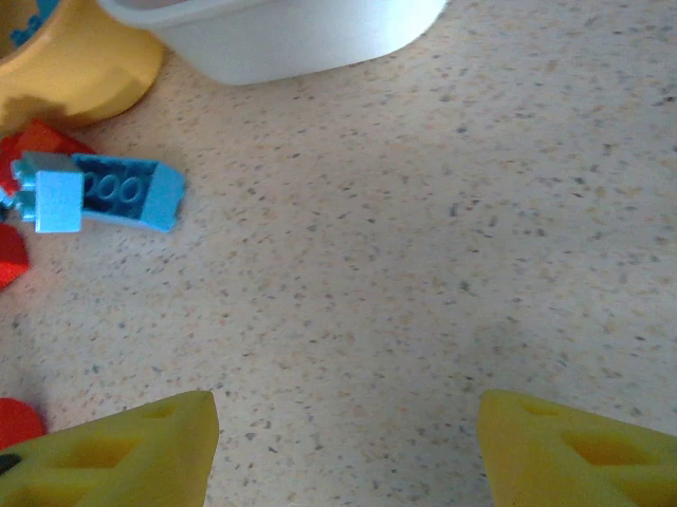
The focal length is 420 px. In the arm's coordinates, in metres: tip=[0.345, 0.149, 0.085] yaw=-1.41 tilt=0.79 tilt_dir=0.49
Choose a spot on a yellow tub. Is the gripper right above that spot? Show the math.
Yellow tub: pixel (86, 68)
Going straight down, the gripper lands at: (407, 396)
Error right in the image ≈ -0.144 m
Error up in the image ≈ 0.158 m
Image right, in the arm's axes = (cos(yaw), sin(yaw)) = (cos(-1.41), sin(-1.41)) = (0.160, -0.987)
Image up, in the arm's axes = (-sin(yaw), cos(yaw)) = (0.987, 0.160)
Move = error right × image right + error up × image up = -0.144 × (0.160, -0.987) + 0.158 × (0.987, 0.160) = (0.133, 0.167) m
Target = tip + move = (0.345, 0.149) + (0.133, 0.167) = (0.478, 0.316) m
Length of the move = √(0.133² + 0.167²) = 0.213 m
Lined up (within 0.02 m)? 0.213 ≥ 0.02, so no
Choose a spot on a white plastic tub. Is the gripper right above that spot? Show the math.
White plastic tub: pixel (240, 41)
Going straight down, the gripper lands at: (407, 396)
Error right in the image ≈ -0.054 m
Error up in the image ≈ 0.144 m
Image right, in the arm's axes = (cos(yaw), sin(yaw)) = (cos(-1.41), sin(-1.41)) = (0.160, -0.987)
Image up, in the arm's axes = (-sin(yaw), cos(yaw)) = (0.987, 0.160)
Move = error right × image right + error up × image up = -0.054 × (0.160, -0.987) + 0.144 × (0.987, 0.160) = (0.133, 0.076) m
Target = tip + move = (0.345, 0.149) + (0.133, 0.076) = (0.478, 0.225) m
Length of the move = √(0.133² + 0.076²) = 0.153 m
Lined up (within 0.02 m)? 0.153 ≥ 0.02, so no
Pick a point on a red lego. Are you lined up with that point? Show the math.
Red lego: pixel (13, 248)
Going straight down, the gripper lands at: (407, 396)
Error right in the image ≈ -0.225 m
Error up in the image ≈ 0.081 m
Image right, in the arm's axes = (cos(yaw), sin(yaw)) = (cos(-1.41), sin(-1.41)) = (0.160, -0.987)
Image up, in the arm's axes = (-sin(yaw), cos(yaw)) = (0.987, 0.160)
Move = error right × image right + error up × image up = -0.225 × (0.160, -0.987) + 0.081 × (0.987, 0.160) = (0.044, 0.235) m
Target = tip + move = (0.345, 0.149) + (0.044, 0.235) = (0.389, 0.384) m
Length of the move = √(0.044² + 0.235²) = 0.239 m
Lined up (within 0.02 m)? 0.239 ≥ 0.02, so no
